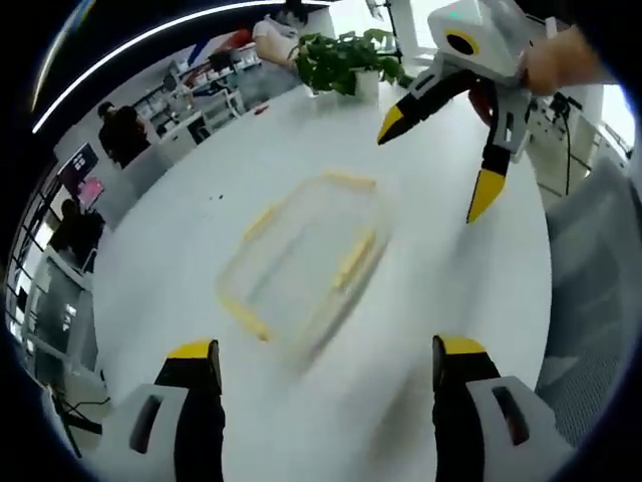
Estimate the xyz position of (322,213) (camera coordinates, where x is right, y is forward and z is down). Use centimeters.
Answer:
(-0.6, 30.9, -4.1)

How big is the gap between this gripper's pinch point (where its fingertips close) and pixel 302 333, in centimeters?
9.6

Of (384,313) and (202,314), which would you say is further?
(202,314)

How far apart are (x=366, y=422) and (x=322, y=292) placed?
147 mm

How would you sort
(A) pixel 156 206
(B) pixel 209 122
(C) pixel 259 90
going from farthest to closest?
1. (B) pixel 209 122
2. (C) pixel 259 90
3. (A) pixel 156 206

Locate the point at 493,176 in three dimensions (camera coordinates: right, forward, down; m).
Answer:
(0.133, 0.126, -0.052)

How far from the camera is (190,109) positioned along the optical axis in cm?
246.7

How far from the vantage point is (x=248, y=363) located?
0.195 metres

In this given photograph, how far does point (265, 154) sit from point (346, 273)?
44.1 cm

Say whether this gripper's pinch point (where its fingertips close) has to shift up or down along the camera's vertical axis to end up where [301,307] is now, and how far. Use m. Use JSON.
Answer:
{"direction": "down", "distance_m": 0.022}

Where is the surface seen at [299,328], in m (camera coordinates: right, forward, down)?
(-0.029, 0.210, 0.091)

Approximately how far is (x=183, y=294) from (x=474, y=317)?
1.287ft

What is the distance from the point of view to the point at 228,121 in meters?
2.425

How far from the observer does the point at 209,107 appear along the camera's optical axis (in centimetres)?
211.9

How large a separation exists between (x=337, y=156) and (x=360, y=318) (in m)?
0.317

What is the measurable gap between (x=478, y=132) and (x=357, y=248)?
1.667 feet

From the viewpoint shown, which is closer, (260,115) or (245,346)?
(245,346)

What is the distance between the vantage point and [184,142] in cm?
207.5

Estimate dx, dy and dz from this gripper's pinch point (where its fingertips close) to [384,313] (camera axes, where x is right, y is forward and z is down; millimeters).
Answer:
(62, 78, 22)

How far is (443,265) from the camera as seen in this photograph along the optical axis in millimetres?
217

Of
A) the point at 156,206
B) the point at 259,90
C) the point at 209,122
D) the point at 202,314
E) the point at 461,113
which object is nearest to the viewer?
the point at 202,314

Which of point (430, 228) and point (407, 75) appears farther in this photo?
point (407, 75)

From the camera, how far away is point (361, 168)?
1.179ft

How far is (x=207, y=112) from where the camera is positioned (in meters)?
2.134

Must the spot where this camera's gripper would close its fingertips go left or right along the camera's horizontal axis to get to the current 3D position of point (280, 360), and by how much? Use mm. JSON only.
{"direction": "left", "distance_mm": 45}

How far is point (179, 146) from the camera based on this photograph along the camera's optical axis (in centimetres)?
204.7
